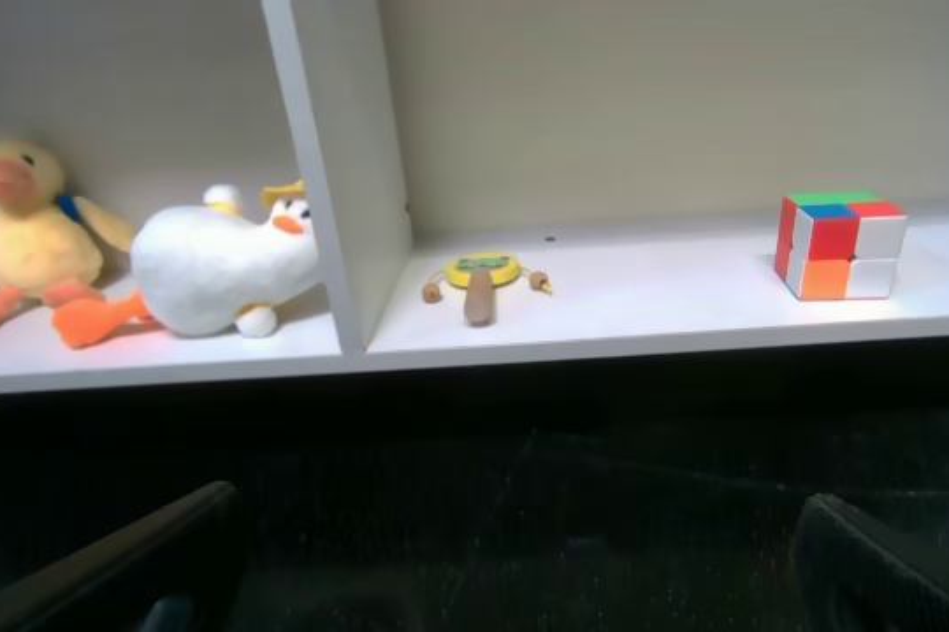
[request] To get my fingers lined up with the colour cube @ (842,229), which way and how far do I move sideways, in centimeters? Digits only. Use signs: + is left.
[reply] -16.7
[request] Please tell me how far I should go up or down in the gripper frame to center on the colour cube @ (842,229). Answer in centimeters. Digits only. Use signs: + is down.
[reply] 2.7
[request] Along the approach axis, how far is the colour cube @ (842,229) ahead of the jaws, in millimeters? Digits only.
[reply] 221
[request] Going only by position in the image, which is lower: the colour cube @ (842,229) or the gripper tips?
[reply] the gripper tips
